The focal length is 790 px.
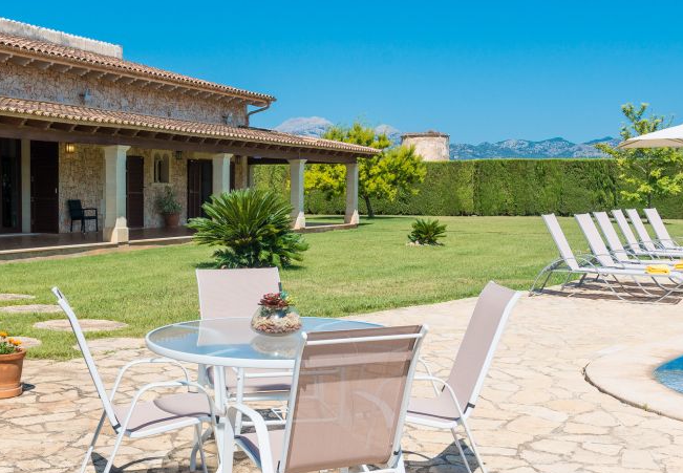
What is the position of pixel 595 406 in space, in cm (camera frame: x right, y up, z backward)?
(178, -122, -597)

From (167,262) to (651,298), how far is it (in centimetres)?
845

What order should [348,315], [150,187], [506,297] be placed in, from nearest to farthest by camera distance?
[506,297] → [348,315] → [150,187]

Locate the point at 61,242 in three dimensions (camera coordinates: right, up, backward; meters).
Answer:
(-6.40, -0.14, -17.32)

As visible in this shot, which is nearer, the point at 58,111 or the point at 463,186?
the point at 58,111

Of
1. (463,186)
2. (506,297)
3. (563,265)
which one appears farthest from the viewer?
(463,186)

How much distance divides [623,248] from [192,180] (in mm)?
15329

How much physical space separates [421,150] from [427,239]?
2236 centimetres

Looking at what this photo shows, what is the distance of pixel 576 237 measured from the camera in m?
22.8

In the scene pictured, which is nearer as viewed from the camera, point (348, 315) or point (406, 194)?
point (348, 315)

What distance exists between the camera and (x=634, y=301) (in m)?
11.5

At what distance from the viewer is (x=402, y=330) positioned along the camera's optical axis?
3083 millimetres

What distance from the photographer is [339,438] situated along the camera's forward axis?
10.2ft

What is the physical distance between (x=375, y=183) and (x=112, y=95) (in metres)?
13.6

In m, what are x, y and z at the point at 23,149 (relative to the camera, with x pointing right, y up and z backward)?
(-8.40, 2.31, -19.91)

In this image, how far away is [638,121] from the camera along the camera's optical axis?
2594cm

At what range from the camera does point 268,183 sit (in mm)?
36229

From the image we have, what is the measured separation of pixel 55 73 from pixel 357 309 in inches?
540

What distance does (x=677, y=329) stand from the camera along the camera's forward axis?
366 inches

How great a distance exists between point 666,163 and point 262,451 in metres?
22.7

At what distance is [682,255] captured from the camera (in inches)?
567

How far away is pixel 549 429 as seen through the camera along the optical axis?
5.36m

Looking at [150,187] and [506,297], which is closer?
[506,297]
